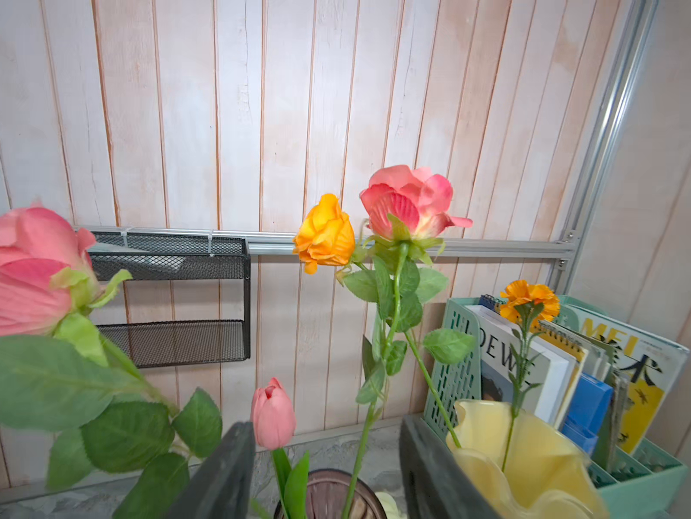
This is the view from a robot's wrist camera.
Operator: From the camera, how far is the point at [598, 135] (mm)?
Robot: ~652 millimetres
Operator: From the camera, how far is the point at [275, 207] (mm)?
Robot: ~481 millimetres
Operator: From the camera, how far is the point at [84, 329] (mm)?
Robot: ~145 millimetres
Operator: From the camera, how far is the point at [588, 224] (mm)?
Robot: ~692 millimetres
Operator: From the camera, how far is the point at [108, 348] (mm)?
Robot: ~153 millimetres
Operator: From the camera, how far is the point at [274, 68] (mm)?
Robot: ~428 millimetres
